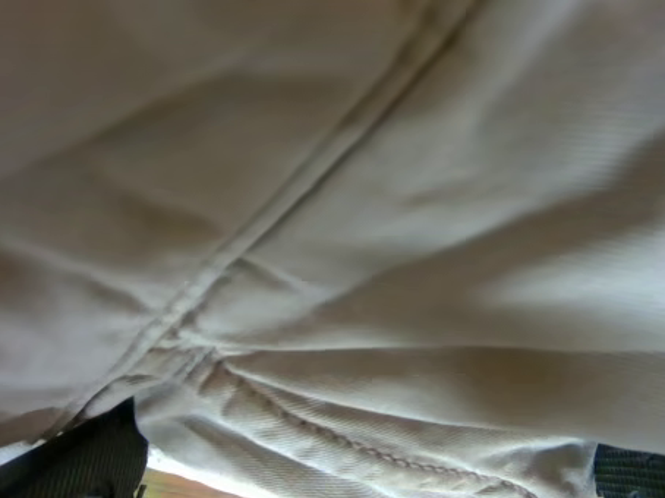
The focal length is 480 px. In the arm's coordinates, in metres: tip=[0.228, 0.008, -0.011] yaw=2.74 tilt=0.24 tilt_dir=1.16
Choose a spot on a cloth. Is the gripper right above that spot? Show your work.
Cloth: pixel (419, 233)
Going straight down, the gripper lands at: (369, 433)
Offset right in the picture ≈ 0.007 m
Offset up in the picture ≈ 0.045 m
Picture right, in the arm's axes = (cos(yaw), sin(yaw)) = (cos(2.74), sin(2.74)) = (-0.920, 0.391)
Picture up, in the arm's axes = (-sin(yaw), cos(yaw)) = (-0.391, -0.920)
Move = offset right · picture right + offset up · picture up = 0.007 · (-0.920, 0.391) + 0.045 · (-0.391, -0.920) = (-0.024, -0.039) m
Goal = tip + move = (0.228, 0.008) + (-0.024, -0.039) = (0.204, -0.031) m
Length of the move = √((-0.024)² + (-0.039)²) = 0.046 m
Lined up (within 0.02 m)? 0.046 ≥ 0.02, so no
